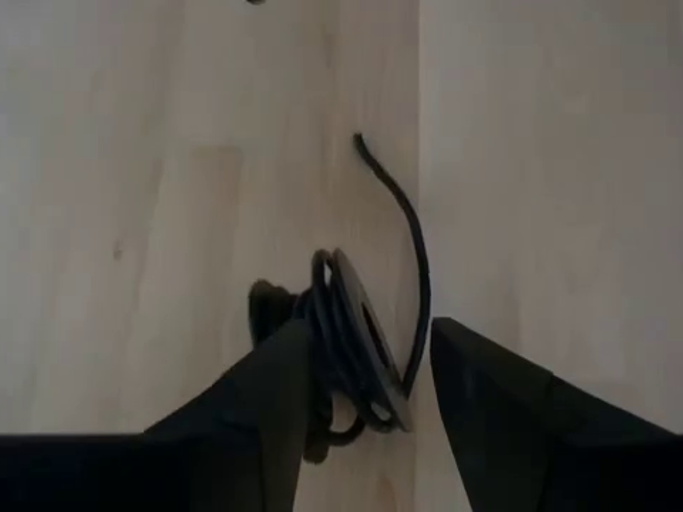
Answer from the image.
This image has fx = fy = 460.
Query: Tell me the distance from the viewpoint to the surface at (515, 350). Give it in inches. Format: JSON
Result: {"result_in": 7.6}
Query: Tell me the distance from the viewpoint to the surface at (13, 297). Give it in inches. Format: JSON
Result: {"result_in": 8.5}
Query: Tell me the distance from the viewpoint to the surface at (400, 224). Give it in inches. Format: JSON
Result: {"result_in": 8.3}
